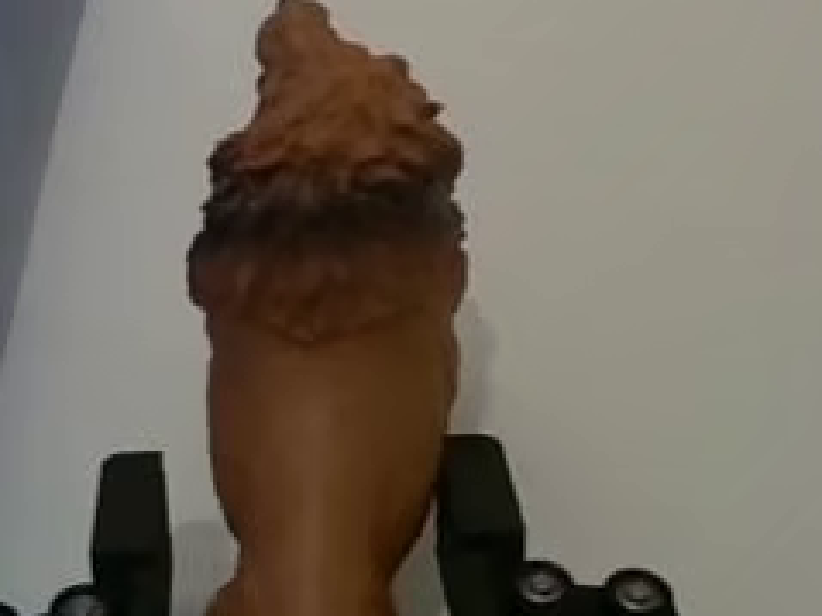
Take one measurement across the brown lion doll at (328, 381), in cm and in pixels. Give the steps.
True size ~ 3.0 cm
Edge pixels: (208, 381), (459, 381)
Size in pixels = 459 - 208 = 251 px
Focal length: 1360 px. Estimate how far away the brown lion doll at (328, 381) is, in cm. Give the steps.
Distance = focal length * true size / size in pixels = 1360 * 3.0 / 251 = 16.3 cm
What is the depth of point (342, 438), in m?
0.153
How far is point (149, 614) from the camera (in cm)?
15.2
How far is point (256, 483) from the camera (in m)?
0.155
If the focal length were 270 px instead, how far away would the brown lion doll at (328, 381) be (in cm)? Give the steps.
Distance = focal length * true size / size in pixels = 270 * 3.0 / 251 = 3.2 cm
